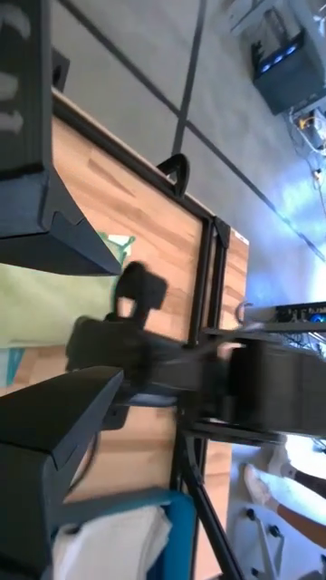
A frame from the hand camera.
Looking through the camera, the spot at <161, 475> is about 525mm away.
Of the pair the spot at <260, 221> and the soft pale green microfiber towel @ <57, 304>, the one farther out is the spot at <260, 221>.
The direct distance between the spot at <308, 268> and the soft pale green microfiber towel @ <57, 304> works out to 3439mm.
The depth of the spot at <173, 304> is 594mm.
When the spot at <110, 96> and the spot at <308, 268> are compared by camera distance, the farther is the spot at <308, 268>.
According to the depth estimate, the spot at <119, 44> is 1730mm from the camera.
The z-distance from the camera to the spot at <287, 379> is 215mm.
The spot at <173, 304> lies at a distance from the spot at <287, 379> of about 388mm.
